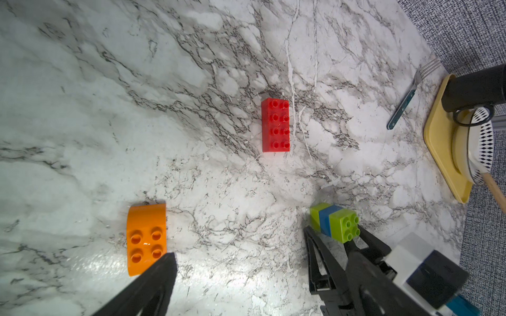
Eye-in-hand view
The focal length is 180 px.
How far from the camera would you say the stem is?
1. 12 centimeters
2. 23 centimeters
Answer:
2. 23 centimeters
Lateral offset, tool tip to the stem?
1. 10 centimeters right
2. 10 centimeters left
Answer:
1. 10 centimeters right
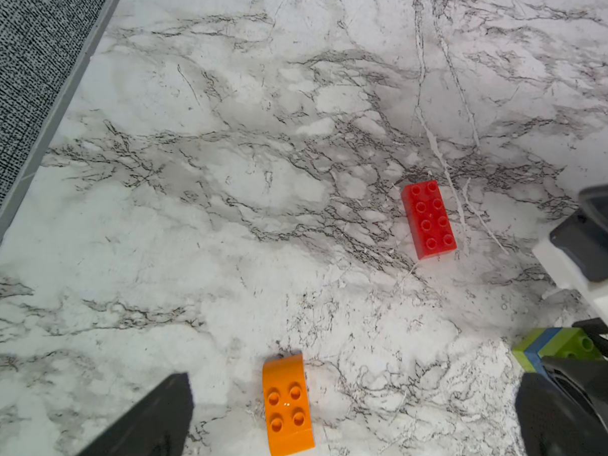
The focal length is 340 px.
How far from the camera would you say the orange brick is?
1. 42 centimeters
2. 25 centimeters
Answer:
2. 25 centimeters
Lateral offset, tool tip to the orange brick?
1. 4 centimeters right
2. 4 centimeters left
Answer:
2. 4 centimeters left
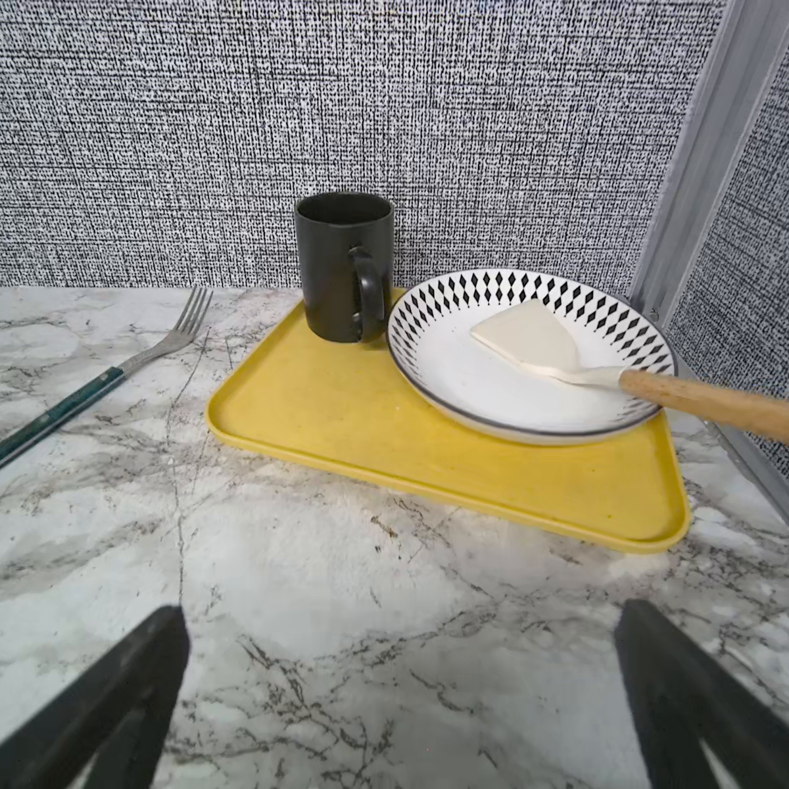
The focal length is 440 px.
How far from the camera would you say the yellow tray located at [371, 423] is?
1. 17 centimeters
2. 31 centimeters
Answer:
2. 31 centimeters
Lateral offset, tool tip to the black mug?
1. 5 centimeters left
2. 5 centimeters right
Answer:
1. 5 centimeters left
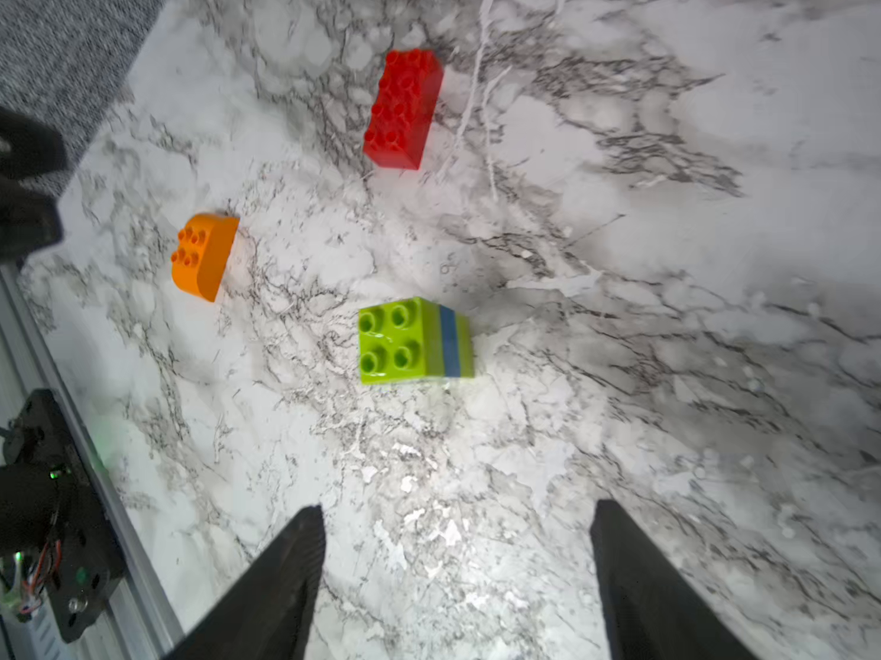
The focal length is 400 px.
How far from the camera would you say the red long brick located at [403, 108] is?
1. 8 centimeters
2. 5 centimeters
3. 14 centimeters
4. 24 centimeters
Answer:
4. 24 centimeters
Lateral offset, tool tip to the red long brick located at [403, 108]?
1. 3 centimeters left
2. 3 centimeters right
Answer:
1. 3 centimeters left
